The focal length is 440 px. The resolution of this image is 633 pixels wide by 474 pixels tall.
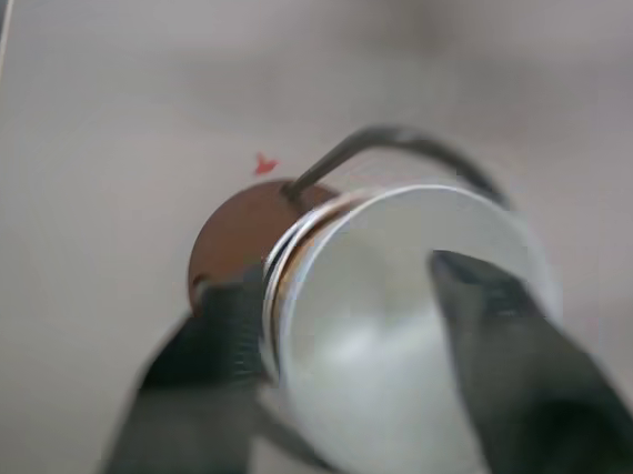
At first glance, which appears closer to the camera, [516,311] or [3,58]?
[516,311]

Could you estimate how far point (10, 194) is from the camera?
205 millimetres

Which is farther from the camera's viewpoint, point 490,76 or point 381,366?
point 490,76

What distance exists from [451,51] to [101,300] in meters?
0.25

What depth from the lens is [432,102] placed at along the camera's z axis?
0.27 m

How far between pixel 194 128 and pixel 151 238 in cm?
6.2

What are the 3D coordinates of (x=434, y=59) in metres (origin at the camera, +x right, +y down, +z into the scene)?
(0.075, -0.112, 0.276)

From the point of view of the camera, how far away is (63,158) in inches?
8.37

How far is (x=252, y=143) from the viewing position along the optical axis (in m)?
0.24

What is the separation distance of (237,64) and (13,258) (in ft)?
0.49

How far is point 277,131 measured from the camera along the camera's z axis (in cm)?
24.2

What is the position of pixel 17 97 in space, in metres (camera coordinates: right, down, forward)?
(-0.146, -0.068, 0.208)

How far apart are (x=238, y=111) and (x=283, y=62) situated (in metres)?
0.04

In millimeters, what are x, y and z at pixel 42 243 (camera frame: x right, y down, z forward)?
(-132, 3, 208)

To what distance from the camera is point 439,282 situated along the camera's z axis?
3.81 inches

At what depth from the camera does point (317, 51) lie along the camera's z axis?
0.25 m

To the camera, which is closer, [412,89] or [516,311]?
[516,311]

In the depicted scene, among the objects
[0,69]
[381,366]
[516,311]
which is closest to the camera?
[516,311]

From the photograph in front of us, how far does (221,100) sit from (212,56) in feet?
0.08

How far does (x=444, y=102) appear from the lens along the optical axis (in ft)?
0.91

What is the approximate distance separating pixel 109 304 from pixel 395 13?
0.23 m

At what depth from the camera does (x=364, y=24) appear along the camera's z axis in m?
0.26

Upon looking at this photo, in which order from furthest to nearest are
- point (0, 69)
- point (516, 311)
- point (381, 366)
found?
point (0, 69)
point (381, 366)
point (516, 311)
